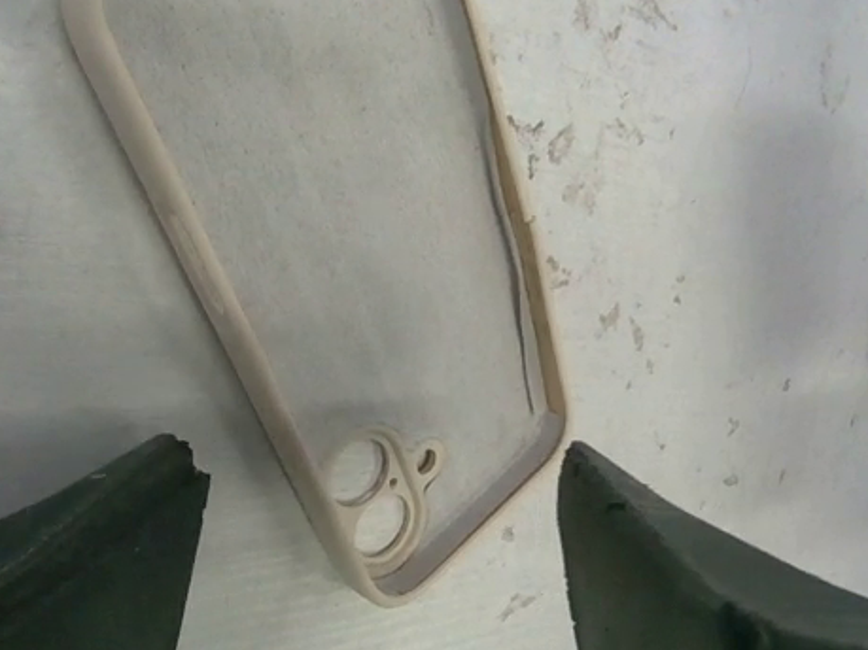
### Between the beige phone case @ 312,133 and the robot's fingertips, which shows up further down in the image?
the robot's fingertips

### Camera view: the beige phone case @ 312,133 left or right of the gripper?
left

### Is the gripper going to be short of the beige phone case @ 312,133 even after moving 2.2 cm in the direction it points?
yes

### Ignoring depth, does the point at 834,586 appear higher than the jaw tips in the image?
no

